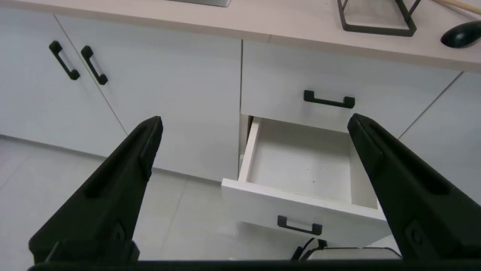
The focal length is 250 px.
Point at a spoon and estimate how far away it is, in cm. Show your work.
Pixel: (462, 34)
Edges: (458, 25), (466, 47)
Span in pixels = sqrt((466 - 458)^2 + (47 - 25)^2) = 23 px
Physical span: about 3.7 cm
Depth = focal length * physical span / span in pixels = 250 * 3.7 / 23 = 40.2 cm
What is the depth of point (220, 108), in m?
0.603
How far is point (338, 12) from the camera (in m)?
0.449
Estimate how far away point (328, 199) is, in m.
0.658
